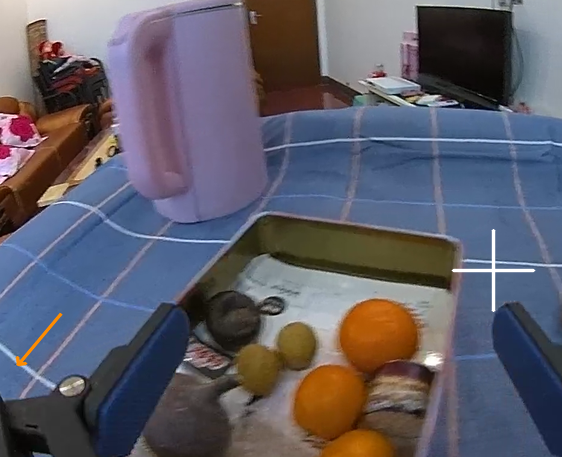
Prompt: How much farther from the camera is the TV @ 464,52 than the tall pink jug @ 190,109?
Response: around 118.3cm

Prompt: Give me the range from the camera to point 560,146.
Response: around 32.2cm

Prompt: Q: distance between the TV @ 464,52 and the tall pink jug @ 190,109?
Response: around 170.9cm

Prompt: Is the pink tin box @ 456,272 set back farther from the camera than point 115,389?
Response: yes

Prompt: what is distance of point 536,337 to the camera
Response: around 7.4cm

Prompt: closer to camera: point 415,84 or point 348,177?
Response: point 348,177

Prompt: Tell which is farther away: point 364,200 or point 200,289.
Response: point 364,200

